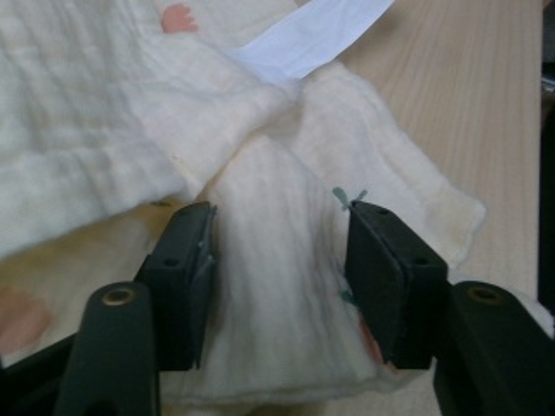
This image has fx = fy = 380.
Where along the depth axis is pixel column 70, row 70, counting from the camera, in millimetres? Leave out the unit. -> 103
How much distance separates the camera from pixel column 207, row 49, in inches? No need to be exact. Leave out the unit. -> 5
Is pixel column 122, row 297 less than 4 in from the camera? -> yes
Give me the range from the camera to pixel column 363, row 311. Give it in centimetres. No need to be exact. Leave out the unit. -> 9
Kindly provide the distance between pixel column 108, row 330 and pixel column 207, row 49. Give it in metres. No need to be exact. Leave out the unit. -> 0.10
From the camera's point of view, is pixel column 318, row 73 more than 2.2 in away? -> yes
